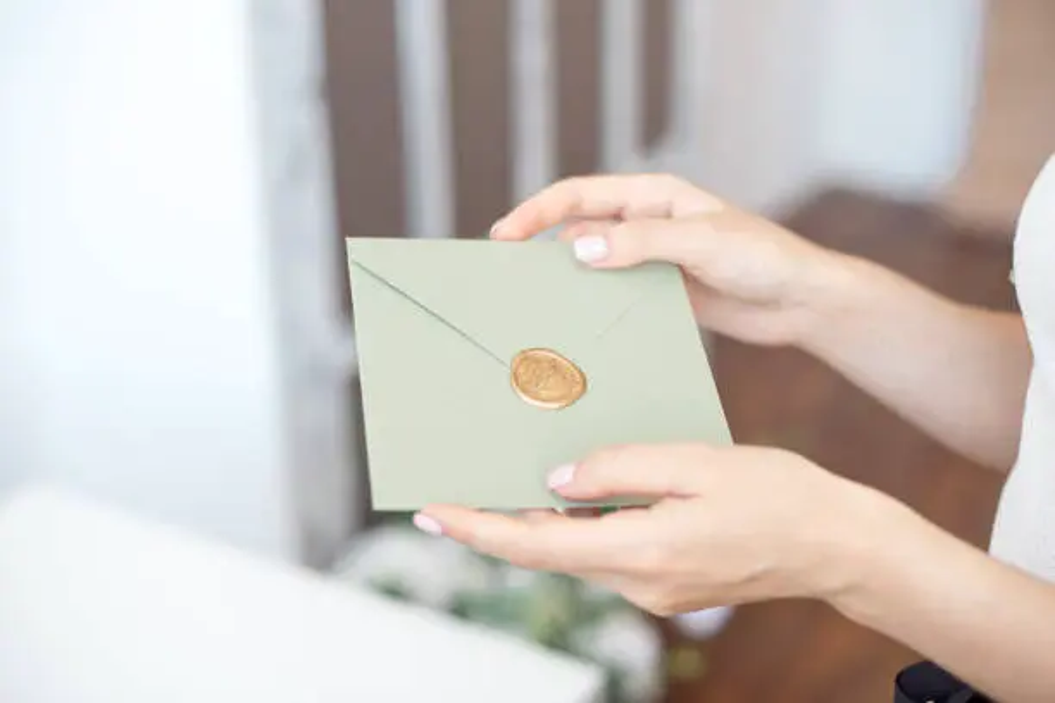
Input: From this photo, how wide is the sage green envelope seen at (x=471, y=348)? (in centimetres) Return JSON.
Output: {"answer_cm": 12.6}
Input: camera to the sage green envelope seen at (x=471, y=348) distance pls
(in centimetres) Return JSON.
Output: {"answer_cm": 84.7}
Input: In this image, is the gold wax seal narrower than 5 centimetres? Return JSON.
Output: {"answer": true}
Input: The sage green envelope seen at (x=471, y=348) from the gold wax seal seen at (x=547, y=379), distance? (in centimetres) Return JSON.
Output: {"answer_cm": 3.1}
